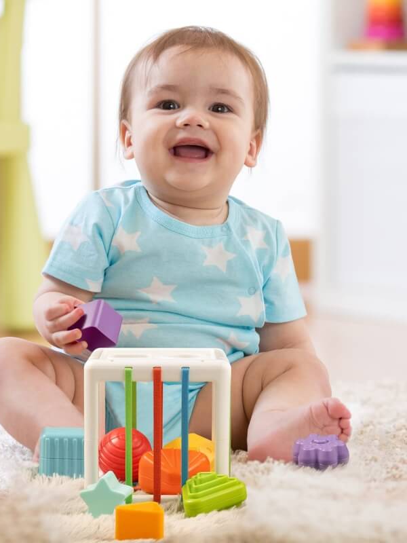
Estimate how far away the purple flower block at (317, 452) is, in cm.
221.3
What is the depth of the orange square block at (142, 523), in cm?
201.2
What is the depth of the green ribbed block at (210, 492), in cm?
208.6
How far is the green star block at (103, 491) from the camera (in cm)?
207.1
